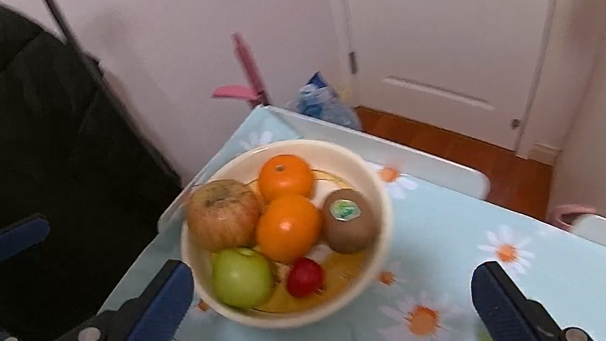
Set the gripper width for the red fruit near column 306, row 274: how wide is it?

2.9 cm

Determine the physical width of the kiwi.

4.6 cm

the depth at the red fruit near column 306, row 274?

26.4 cm

